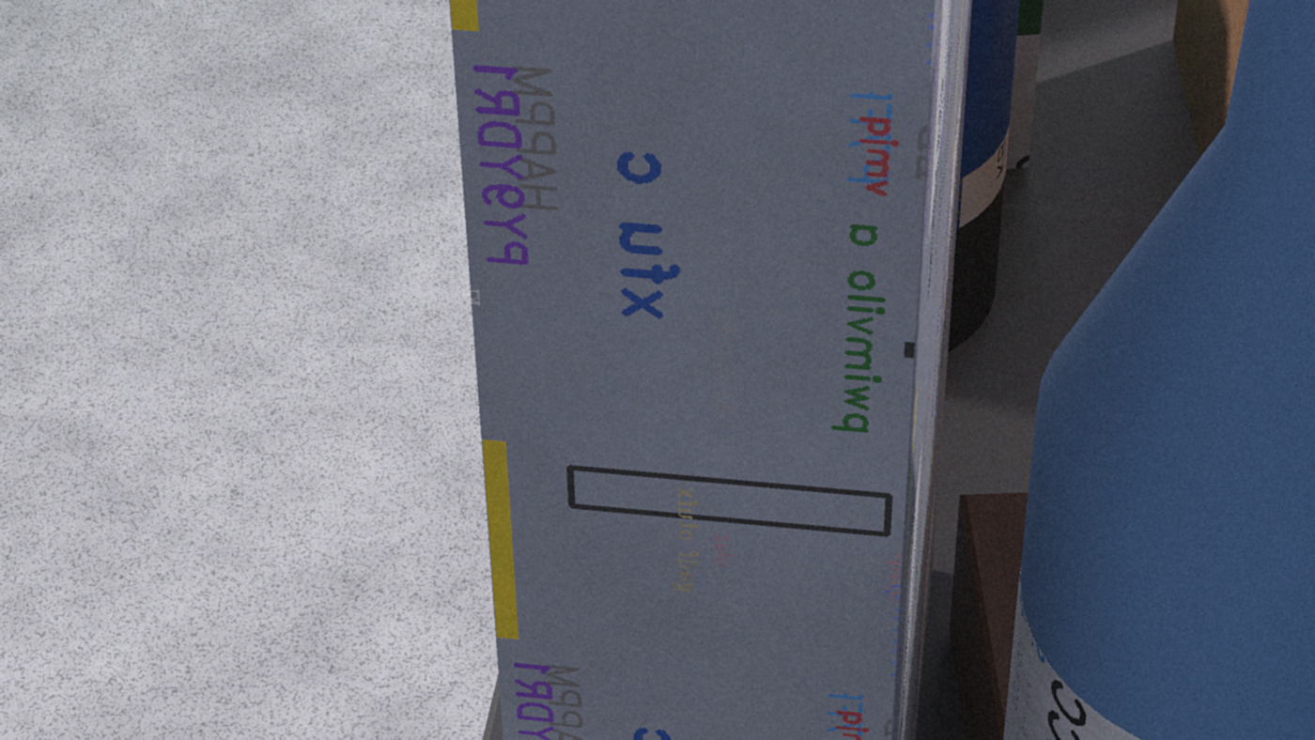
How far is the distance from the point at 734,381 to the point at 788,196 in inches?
1.27

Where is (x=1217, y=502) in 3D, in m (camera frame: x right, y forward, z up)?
(0.078, 0.395, -0.019)

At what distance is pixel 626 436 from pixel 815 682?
0.053 meters

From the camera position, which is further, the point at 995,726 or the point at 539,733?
the point at 995,726

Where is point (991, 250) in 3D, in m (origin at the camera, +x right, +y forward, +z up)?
(0.085, 0.721, 0.031)

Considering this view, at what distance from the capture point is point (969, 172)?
69.1 centimetres

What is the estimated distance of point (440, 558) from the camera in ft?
5.583

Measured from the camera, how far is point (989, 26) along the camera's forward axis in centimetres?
66.6

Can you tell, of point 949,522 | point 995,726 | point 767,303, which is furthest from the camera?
point 949,522

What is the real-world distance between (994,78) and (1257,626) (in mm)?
299

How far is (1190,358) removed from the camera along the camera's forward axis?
394 millimetres

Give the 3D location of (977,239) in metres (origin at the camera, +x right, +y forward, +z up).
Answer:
(0.080, 0.709, 0.033)

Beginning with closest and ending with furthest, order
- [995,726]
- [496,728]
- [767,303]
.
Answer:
[767,303]
[995,726]
[496,728]

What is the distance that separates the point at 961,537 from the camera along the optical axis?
620mm

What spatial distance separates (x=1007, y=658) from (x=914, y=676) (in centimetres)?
3.6

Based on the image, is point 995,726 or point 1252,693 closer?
point 1252,693

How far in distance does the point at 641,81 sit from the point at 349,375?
4.913 feet

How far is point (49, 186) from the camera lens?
199.1 centimetres

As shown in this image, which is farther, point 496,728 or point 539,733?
point 496,728

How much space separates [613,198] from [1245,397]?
0.095 meters

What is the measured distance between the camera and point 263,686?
63.94 inches

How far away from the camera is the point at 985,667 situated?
58.6 cm

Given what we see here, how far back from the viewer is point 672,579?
403mm
